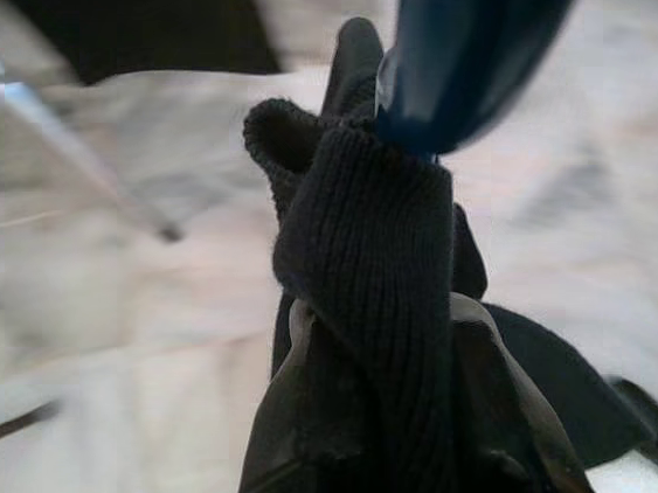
Comparing point (331,310) with point (244,306), the object at greater depth is point (244,306).
The blue hook seen at (458,55) is at a depth of 72 mm.
Measured from the camera, the knit collar seen at (369,265) is 62 mm away.
The estimated depth of point (394,375) from the camera is 59 mm.
The range from the camera to point (645,291) is 750 mm.
The depth offset of point (187,153) relative to point (346,290) is 901 mm.
The segment joining the blue hook seen at (458,55) and point (244,306) has a length of 785 mm.
The range from the camera to point (390,263) is 62 mm.
